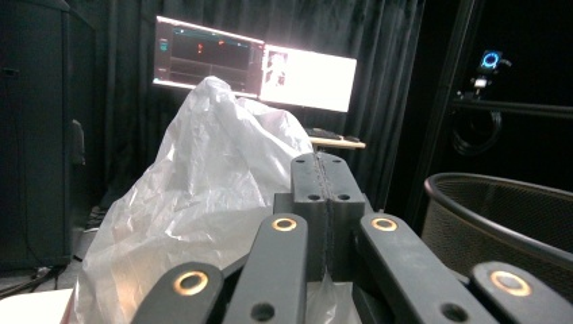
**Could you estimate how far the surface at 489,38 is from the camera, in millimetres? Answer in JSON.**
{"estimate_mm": 1343}

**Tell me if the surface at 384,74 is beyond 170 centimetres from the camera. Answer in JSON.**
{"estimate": true}

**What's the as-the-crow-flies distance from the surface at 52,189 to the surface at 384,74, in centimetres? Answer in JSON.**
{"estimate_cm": 229.2}

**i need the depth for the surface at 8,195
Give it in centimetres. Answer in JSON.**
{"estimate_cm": 113.5}

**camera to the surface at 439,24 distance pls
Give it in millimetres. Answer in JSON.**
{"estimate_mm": 1415}

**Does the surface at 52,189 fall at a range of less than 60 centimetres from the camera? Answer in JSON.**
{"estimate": false}

